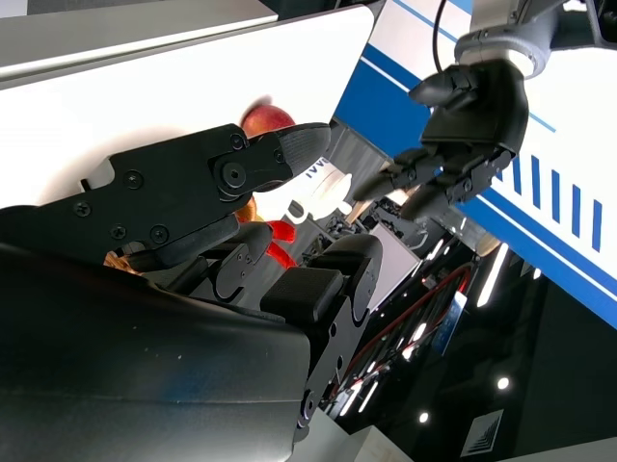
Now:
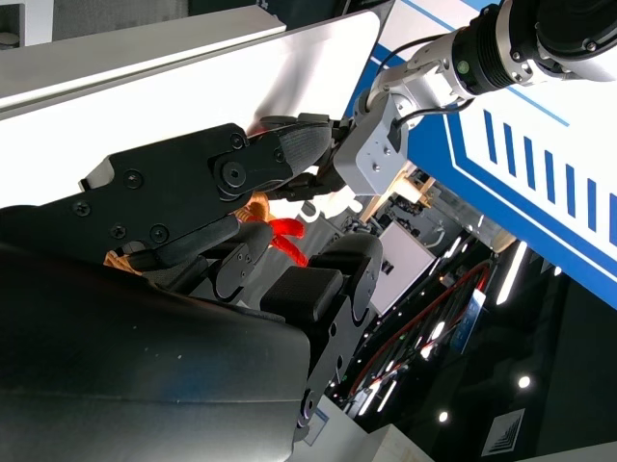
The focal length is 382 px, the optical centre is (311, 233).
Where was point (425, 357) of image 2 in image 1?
[407, 358]
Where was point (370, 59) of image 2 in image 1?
[361, 59]
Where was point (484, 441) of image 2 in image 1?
[463, 442]
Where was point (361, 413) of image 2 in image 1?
[342, 414]
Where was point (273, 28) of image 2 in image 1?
[265, 16]
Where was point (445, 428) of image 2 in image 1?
[425, 429]
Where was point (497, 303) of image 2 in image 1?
[478, 305]
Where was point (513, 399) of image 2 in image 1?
[492, 400]
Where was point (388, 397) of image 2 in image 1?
[369, 397]
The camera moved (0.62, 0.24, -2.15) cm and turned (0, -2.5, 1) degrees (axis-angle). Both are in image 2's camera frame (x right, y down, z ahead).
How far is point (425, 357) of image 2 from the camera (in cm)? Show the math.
In image 1: (407, 358)
Lens distortion: small
Corrected for the turn = (407, 358) rotated by (0, 2.5, -1) degrees = (427, 358)
Shift in x = 427 − 425 = 2 px, too small to triangulate
Depth by eye ≈ 481.7 cm
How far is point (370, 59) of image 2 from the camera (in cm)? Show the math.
In image 1: (361, 59)
Lens distortion: small
Corrected for the turn = (361, 59) rotated by (0, 2.5, -1) degrees = (375, 57)
Shift in x = 375 − 370 = 5 px, too small to triangulate
Depth by eye ≈ 119.1 cm
